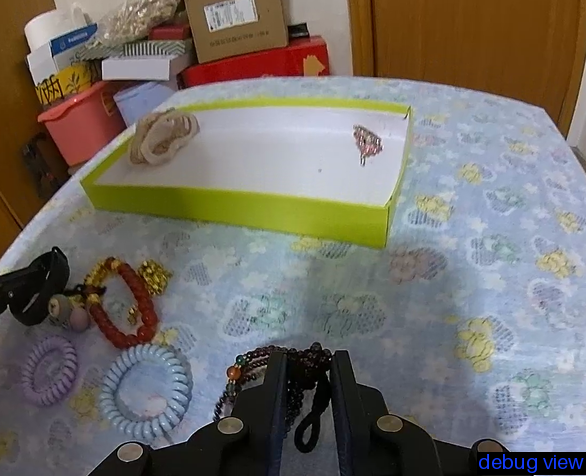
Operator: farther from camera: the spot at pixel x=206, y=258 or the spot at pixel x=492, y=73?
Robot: spot at pixel x=492, y=73
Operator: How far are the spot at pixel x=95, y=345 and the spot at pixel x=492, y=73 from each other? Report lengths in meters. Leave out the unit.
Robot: 1.323
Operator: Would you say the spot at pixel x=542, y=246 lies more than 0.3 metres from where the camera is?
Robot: no
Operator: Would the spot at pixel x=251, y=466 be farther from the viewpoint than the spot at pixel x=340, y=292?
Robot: no
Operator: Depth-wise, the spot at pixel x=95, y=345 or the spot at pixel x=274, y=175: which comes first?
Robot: spot at pixel x=95, y=345
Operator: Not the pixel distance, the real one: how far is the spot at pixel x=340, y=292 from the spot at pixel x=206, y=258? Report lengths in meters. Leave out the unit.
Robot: 0.093
